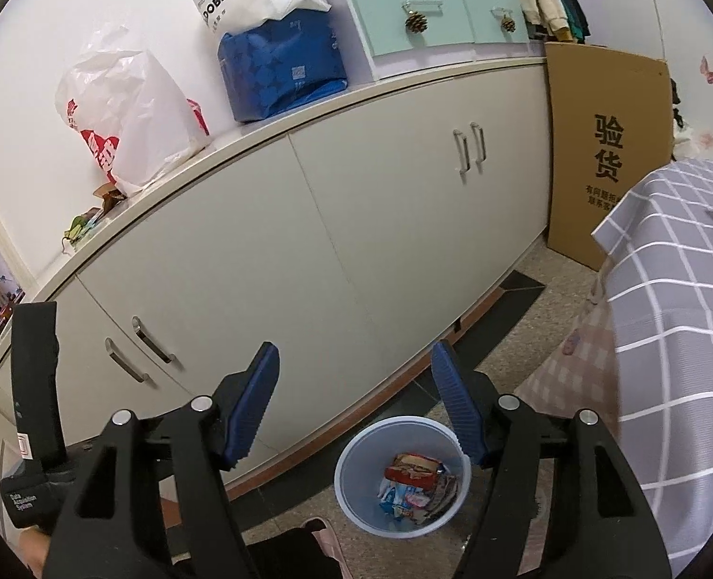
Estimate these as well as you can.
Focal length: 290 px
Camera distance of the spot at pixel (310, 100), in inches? approximately 18.7 in
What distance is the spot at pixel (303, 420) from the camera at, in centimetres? approximately 69.0 cm
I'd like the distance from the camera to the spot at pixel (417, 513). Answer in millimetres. approximately 522 mm
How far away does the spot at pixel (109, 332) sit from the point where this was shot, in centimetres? approximately 33.3 cm
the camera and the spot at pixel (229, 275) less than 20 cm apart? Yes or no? no
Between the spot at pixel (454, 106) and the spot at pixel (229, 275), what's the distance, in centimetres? approximately 54.1 cm
